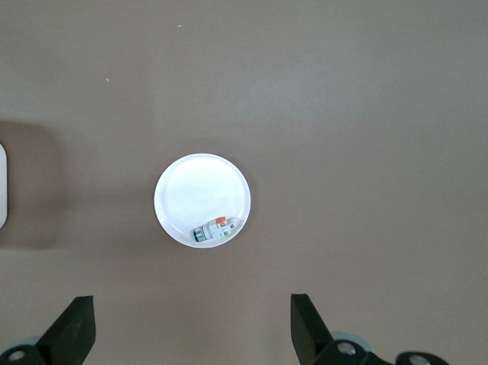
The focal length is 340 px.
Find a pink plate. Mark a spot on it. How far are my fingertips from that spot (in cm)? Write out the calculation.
Where the fingertips would meet: pixel (192, 301), depth: about 16.4 cm
Pink plate: pixel (195, 192), depth: about 65.4 cm
Forward = object depth - fingertip depth = 65.4 - 16.4 = 49.0 cm
Right of the fingertips: about -2.6 cm
Down from the fingertips: about -3.5 cm
Distance = sqrt(forward^2 + right^2 + down^2) = sqrt(49.0^2 + (-2.6)^2 + (-3.5)^2) = 49.2 cm
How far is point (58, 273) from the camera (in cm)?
68.5
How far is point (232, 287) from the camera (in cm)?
68.2
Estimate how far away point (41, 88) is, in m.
0.635
